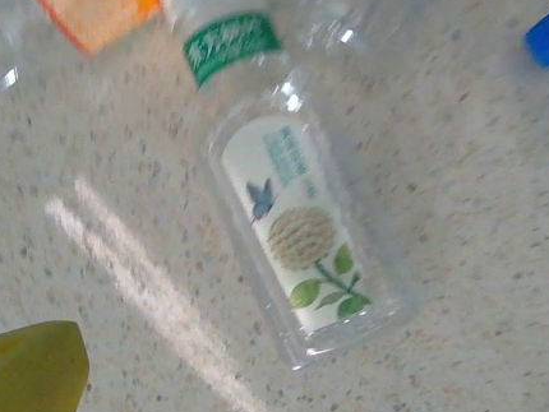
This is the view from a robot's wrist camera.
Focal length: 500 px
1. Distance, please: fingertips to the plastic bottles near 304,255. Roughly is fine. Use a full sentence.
The plastic bottles near 304,255 sits 83 mm from the gripper's fingertips.
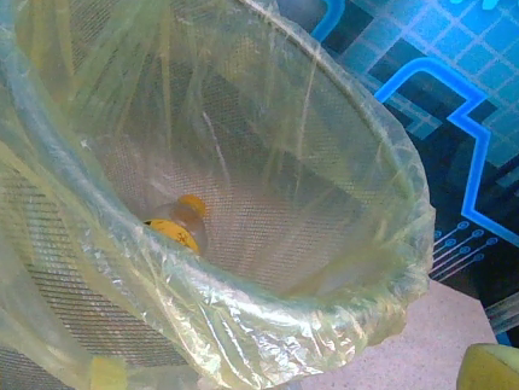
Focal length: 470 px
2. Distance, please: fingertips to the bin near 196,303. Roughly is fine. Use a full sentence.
The bin near 196,303 sits 68 mm from the gripper's fingertips.
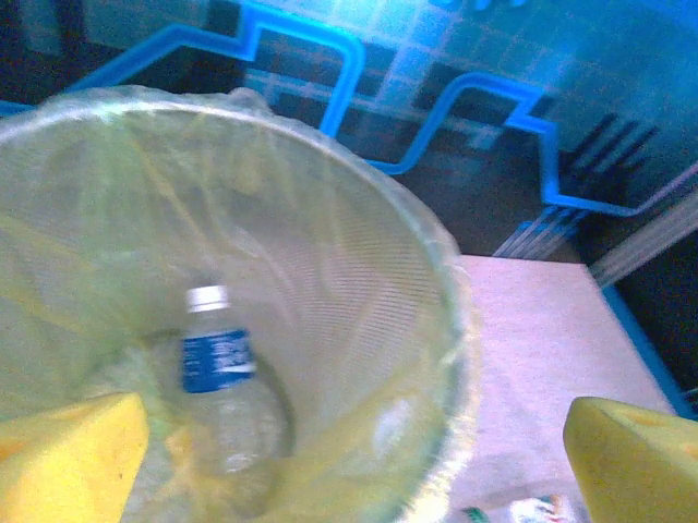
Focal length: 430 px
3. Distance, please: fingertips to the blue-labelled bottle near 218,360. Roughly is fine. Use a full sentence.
The blue-labelled bottle near 218,360 sits 332 mm from the gripper's fingertips.
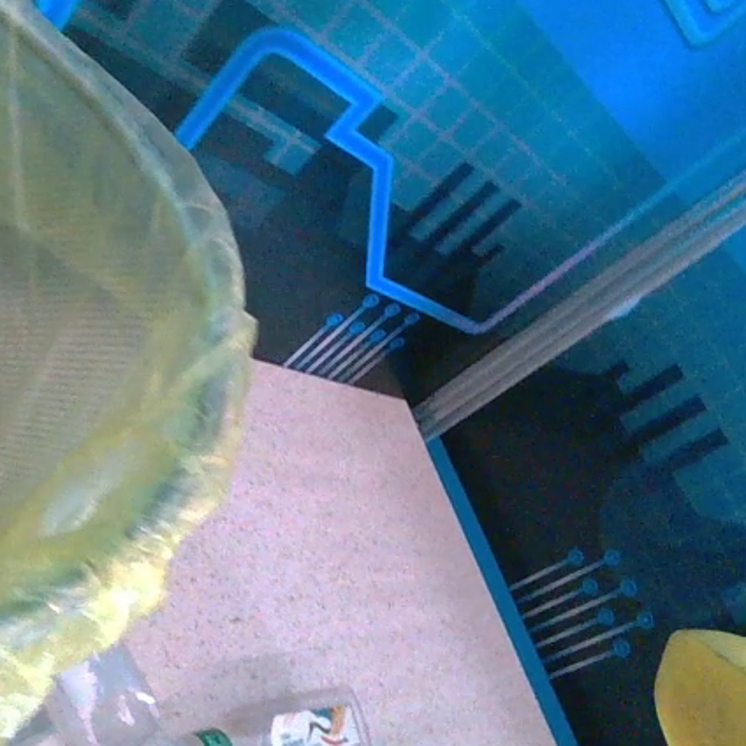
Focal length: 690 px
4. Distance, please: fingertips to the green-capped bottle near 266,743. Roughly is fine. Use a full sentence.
The green-capped bottle near 266,743 sits 367 mm from the gripper's fingertips.
